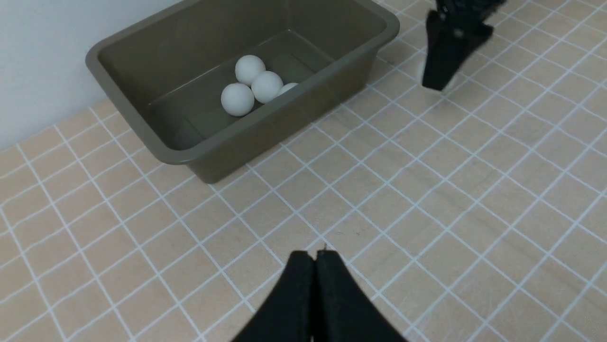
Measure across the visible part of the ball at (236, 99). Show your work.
True size ≈ 3.9 cm
Endpoints: (221, 99), (254, 99)
Size in pixels = 254 - 221 = 33 px
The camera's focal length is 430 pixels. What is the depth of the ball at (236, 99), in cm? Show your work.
Depth = focal length * true size / size in pixels = 430 * 3.9 / 33 = 50.8 cm
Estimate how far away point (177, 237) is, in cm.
44.0
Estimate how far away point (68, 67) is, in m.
0.53
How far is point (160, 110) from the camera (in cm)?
55.0
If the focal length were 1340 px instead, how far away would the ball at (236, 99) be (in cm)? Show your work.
Depth = focal length * true size / size in pixels = 1340 * 3.9 / 33 = 158.4 cm
